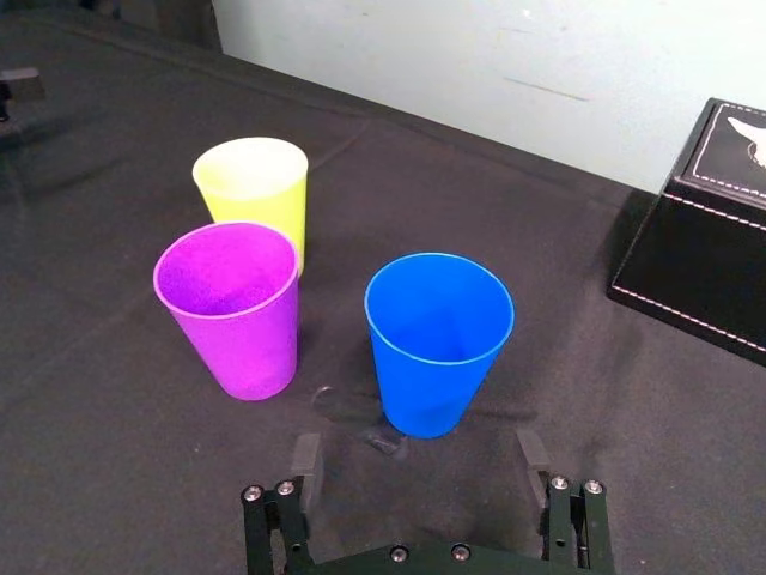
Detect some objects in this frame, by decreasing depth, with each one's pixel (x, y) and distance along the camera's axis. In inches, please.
yellow plastic cup: [259, 180]; 11.8 in
black leather box: [695, 264]; 10.6 in
purple plastic cup: [231, 289]; 10.1 in
blue plastic cup: [438, 322]; 9.8 in

